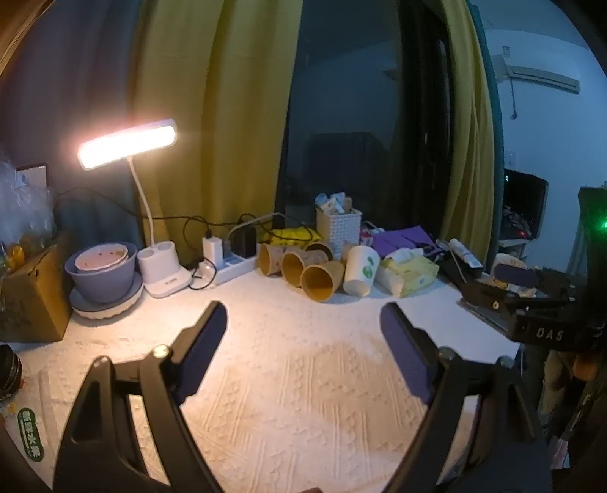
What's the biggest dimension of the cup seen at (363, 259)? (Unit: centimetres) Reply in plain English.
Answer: The true length of the cup seen at (363, 259), not its pixel size, is 10.1 centimeters.
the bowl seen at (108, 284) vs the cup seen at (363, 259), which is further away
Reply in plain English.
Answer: Comparing the cup seen at (363, 259) and the bowl seen at (108, 284), the more distant object is the cup.
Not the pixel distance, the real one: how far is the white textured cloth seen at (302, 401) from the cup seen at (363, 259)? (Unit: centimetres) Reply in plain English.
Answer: Measured point to point, the white textured cloth seen at (302, 401) and the cup seen at (363, 259) are 28.8 centimeters apart.
